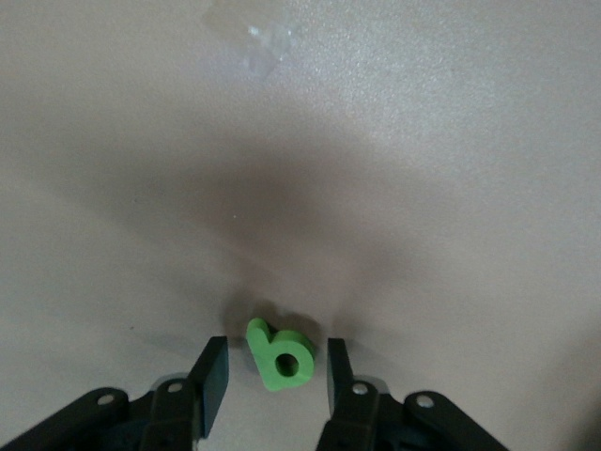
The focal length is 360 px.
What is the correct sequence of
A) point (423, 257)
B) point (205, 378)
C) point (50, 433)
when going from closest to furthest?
point (50, 433) → point (205, 378) → point (423, 257)

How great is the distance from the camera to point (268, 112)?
0.134 meters

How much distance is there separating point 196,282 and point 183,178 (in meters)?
0.044

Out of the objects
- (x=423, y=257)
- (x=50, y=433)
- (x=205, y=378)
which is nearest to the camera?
(x=50, y=433)

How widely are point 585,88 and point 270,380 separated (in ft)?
0.542

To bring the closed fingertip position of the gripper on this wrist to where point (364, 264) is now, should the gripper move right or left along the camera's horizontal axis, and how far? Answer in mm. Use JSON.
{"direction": "right", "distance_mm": 36}

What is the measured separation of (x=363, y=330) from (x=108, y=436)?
0.328ft

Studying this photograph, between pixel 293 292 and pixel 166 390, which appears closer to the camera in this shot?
pixel 166 390

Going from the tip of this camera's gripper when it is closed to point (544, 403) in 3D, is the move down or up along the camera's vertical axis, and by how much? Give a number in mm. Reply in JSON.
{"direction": "down", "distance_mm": 22}

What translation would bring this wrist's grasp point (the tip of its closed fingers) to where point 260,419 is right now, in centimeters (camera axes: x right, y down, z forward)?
(-0.9, 3.2, 0.8)

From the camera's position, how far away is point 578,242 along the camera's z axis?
145mm

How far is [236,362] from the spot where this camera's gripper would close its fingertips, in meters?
0.019

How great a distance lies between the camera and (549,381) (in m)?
0.163

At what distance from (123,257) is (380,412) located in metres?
0.115

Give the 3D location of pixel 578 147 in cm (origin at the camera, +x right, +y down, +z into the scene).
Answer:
(10.4, -3.0, 13.5)

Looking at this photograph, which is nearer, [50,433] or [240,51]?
[50,433]

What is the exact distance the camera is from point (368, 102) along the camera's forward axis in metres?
0.132

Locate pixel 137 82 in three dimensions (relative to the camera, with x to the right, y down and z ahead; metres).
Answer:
(-0.060, -0.053, 0.132)

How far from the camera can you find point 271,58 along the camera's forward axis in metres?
0.129

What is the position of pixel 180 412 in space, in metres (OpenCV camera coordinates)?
(-0.035, 0.053, 0.104)

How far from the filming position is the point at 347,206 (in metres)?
0.143

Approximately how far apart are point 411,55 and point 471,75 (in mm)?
23

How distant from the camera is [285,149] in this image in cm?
13.8

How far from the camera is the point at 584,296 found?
152 mm

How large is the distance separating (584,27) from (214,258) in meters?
0.159

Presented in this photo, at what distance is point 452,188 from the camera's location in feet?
0.460

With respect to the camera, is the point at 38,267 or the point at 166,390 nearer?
the point at 166,390
